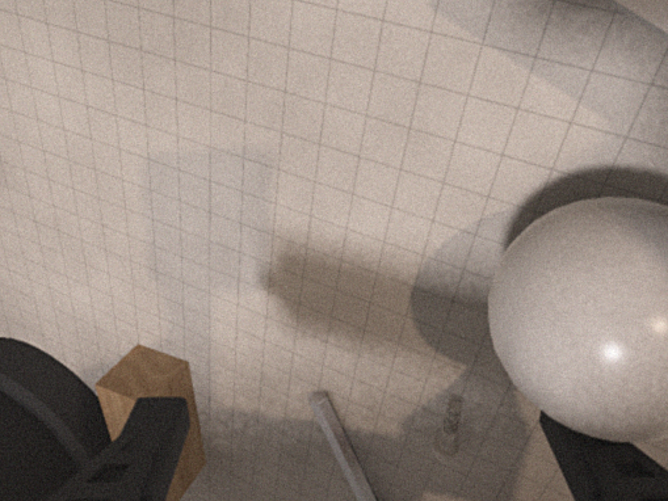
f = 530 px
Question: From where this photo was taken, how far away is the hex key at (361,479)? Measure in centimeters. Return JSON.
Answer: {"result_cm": 18.3}

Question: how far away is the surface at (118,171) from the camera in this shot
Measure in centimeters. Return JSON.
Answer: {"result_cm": 16.0}

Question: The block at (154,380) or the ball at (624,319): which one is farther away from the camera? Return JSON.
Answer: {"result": "block"}

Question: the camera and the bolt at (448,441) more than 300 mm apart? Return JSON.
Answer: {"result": false}

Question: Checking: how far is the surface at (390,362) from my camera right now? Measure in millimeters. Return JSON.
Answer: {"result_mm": 156}

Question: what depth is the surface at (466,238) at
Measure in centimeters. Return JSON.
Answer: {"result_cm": 12.5}

